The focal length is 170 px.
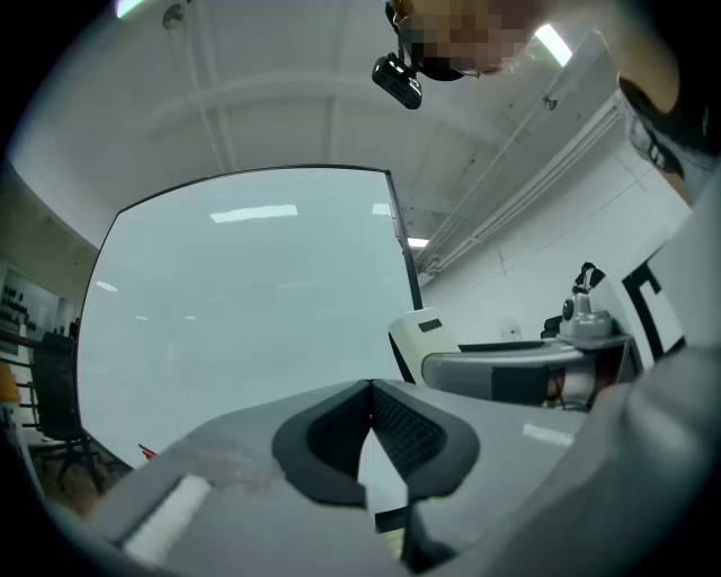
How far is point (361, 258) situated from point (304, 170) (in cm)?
34.7

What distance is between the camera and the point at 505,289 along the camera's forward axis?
7.654ft

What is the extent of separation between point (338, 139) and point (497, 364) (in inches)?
104.73

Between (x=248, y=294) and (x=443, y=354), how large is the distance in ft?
1.15

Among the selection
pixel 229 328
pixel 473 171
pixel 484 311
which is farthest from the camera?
pixel 484 311

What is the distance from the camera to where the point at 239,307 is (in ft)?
0.97

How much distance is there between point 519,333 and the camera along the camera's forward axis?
6.846 feet

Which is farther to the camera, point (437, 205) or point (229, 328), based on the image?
point (437, 205)

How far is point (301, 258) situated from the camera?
0.35 m

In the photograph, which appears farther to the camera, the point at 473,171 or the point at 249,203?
the point at 473,171

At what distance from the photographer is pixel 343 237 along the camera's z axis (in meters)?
0.38

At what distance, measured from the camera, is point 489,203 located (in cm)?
222.5

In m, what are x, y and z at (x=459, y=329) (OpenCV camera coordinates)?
(2.030, 0.819, 3.277)

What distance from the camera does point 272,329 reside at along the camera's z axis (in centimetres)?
29.6

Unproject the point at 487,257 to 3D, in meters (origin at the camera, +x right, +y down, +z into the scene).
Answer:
(2.201, -0.597, 2.599)

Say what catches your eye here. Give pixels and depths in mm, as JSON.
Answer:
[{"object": "whiteboard", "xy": [249, 304], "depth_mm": 301}]

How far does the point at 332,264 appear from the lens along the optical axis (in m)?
0.36

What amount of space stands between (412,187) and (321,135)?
59.30 inches
